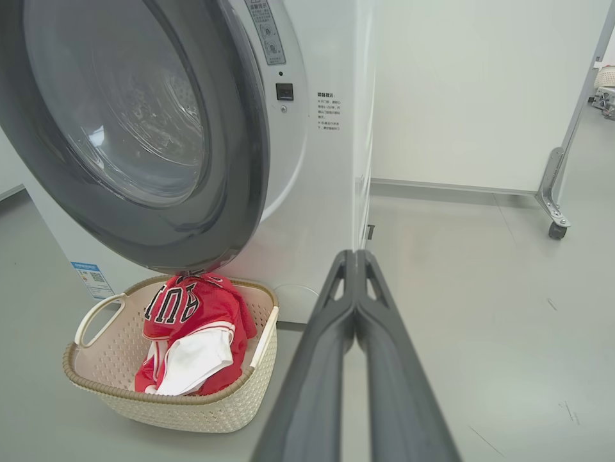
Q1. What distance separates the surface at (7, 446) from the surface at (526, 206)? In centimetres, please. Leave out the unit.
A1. 138.9

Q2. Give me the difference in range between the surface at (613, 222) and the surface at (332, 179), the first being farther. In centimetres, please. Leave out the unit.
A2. 47.0

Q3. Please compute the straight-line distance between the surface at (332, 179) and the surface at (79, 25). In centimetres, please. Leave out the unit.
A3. 39.3

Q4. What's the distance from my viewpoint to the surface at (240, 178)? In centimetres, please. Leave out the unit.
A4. 32.3

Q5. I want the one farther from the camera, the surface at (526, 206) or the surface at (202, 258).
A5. surface at (526, 206)

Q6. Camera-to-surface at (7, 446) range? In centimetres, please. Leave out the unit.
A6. 50.1

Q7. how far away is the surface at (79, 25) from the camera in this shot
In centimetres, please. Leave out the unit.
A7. 43.4

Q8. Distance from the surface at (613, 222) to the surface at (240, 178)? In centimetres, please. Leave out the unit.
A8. 120.8

